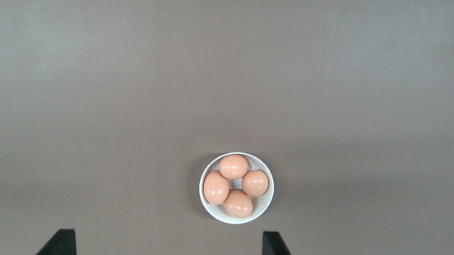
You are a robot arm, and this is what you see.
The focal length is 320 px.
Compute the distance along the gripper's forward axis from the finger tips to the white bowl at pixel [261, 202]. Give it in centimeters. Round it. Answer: ~34 cm
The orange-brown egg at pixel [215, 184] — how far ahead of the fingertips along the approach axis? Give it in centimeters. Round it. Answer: ~33 cm
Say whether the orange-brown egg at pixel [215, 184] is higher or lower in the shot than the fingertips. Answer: higher
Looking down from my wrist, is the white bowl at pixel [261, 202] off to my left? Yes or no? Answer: no
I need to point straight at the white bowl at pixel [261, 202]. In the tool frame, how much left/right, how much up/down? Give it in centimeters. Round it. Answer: right: 13 cm; down: 11 cm
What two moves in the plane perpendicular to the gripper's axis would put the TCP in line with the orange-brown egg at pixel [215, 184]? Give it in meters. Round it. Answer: right: 0.05 m; down: 0.08 m
